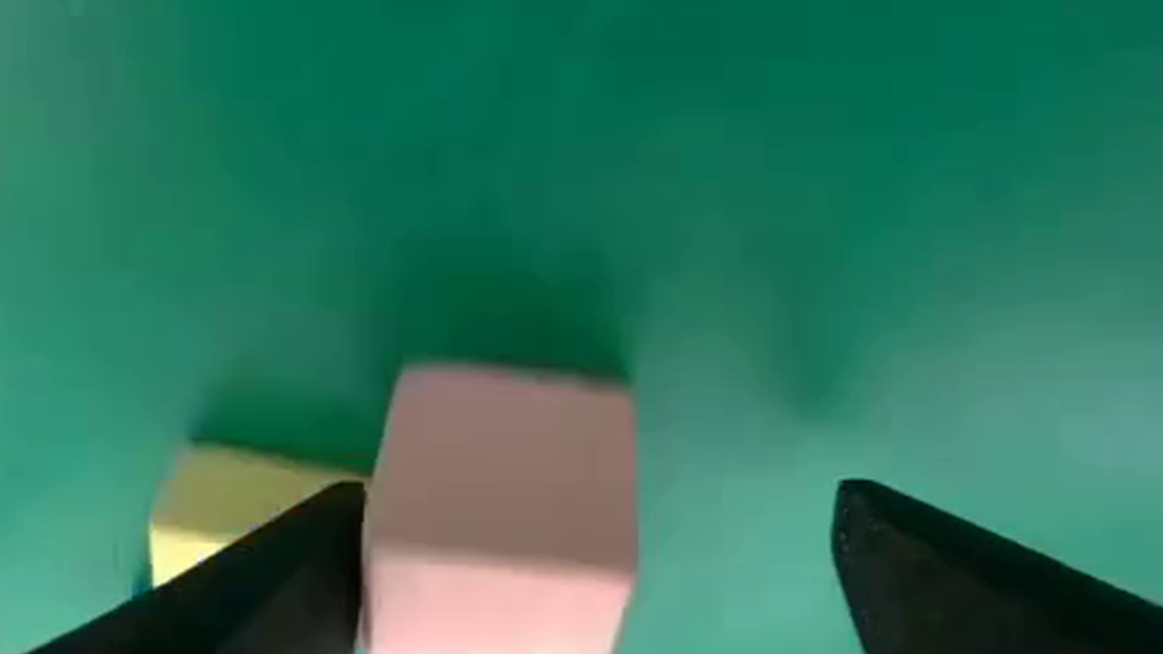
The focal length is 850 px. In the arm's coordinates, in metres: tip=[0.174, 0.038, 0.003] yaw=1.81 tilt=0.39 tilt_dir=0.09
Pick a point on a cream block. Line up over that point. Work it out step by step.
Cream block: at (489, 586)
Going straight down, the gripper lands at: (598, 509)
Gap right in the image: about -0.012 m
Gap up in the image: about 0.014 m, ignoring height (the point only appears below the landing spot because of the viewpoint)
Image right, in the arm's axes = (cos(yaw), sin(yaw)) = (cos(1.81), sin(1.81)) = (-0.237, 0.972)
Image up, in the arm's axes = (-sin(yaw), cos(yaw)) = (-0.972, -0.237)
Move = gap right * image right + gap up * image up = -0.012 * (-0.237, 0.972) + 0.014 * (-0.972, -0.237) = (-0.011, -0.015) m
New position = tip + move = (0.174, 0.038) + (-0.011, -0.015) = (0.163, 0.023) m
Distance to move = sqrt((-0.011)^2 + (-0.015)^2) = 0.019 m
Lined up before the move (within 0.02 m)? 0.019 < 0.02, so yes
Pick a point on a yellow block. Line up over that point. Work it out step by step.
Yellow block: at (230, 507)
Going straight down, the gripper lands at: (598, 509)
Gap right in the image: about -0.049 m
Gap up in the image: about -0.002 m
Image right, in the arm's axes = (cos(yaw), sin(yaw)) = (cos(1.81), sin(1.81)) = (-0.237, 0.972)
Image up, in the arm's axes = (-sin(yaw), cos(yaw)) = (-0.972, -0.237)
Move = gap right * image right + gap up * image up = -0.049 * (-0.237, 0.972) + (-0.002) * (-0.972, -0.237) = (0.014, -0.047) m
New position = tip + move = (0.174, 0.038) + (0.014, -0.047) = (0.188, -0.009) m
Distance to move = sqrt(0.014^2 + (-0.047)^2) = 0.049 m
Lined up before the move (within 0.02 m)? 0.049 >= 0.02, so no
